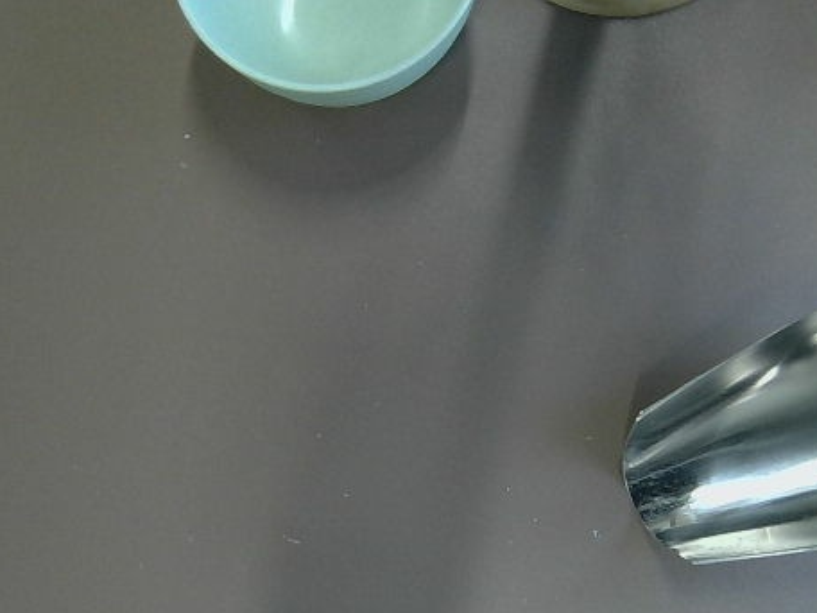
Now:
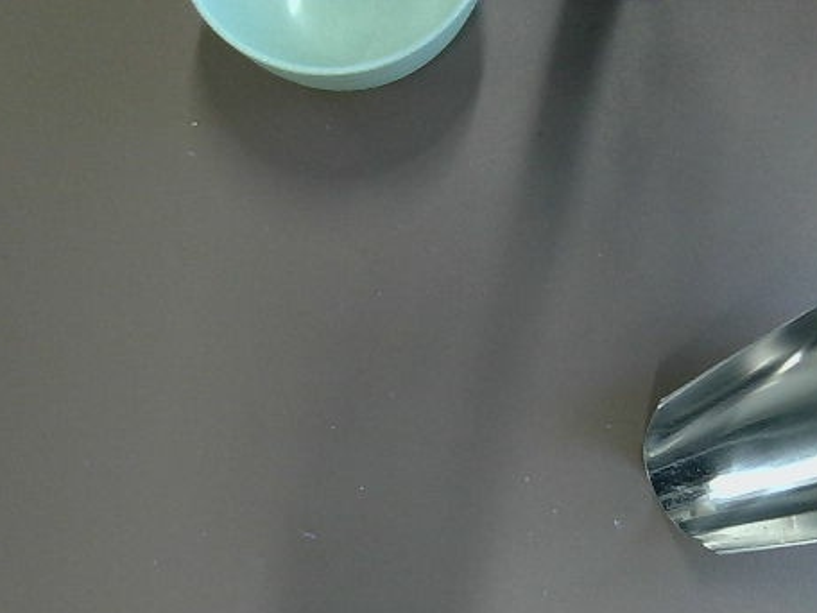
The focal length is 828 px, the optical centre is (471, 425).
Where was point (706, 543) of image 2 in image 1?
[682, 554]
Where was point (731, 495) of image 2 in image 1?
[710, 506]
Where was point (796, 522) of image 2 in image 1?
[770, 533]
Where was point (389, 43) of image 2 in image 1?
[380, 61]
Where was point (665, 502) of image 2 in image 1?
[643, 513]
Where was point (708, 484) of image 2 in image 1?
[687, 496]
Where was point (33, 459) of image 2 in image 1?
[22, 463]
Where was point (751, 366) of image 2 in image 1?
[729, 380]
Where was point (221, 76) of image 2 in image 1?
[214, 89]
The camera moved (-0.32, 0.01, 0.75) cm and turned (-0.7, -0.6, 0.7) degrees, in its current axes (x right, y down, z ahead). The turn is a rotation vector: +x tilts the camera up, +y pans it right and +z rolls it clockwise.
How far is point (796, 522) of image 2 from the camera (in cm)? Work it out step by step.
In image 1: (770, 533)
Lens distortion: small
Corrected for the turn = (770, 533) rotated by (0.7, 0.6, -0.7) degrees = (781, 519)
Parallax in x = 781 − 796 = -15 px
Pixels from centre = 781 − 471 = 310 px
Depth = (focal length × move right − pixels from centre × move ahead) / parallax = (828 × (-0.32) − 310 × 0.75) / (-15) = (-264.96 − 232.5) / (-15) = -497.46 / (-15) = 33.2 cm
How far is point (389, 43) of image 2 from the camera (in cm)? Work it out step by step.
In image 1: (380, 61)
Lens distortion: small
Corrected for the turn = (380, 61) rotated by (0.7, 0.6, -0.7) degrees = (384, 50)
Parallax in y = 50 − 43 = 7 px, too small to triangulate
Estimated depth ≈ 37.7 cm
